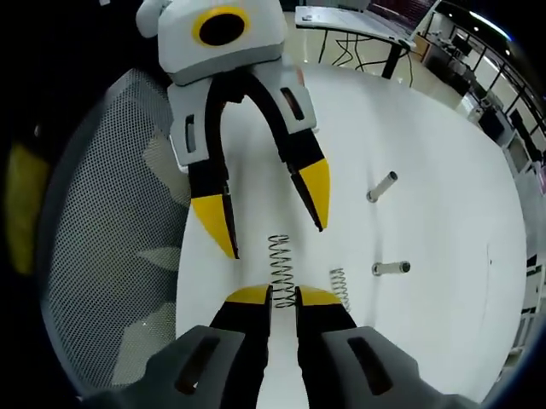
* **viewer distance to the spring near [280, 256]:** 19.4 cm.
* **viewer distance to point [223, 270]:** 18.8 cm.
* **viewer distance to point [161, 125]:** 18.8 cm.
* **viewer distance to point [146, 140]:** 17.0 cm.
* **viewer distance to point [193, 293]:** 17.8 cm.
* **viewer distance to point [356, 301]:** 17.3 cm.
